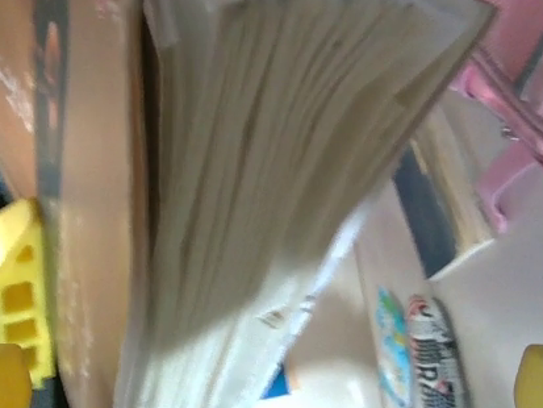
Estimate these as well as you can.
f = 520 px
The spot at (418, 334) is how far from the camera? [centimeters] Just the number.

49.6

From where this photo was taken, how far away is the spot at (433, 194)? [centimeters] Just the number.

45.4

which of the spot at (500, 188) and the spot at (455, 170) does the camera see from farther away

spot at (455, 170)

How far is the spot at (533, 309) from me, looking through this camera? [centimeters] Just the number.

36.4

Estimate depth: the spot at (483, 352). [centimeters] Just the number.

44.3

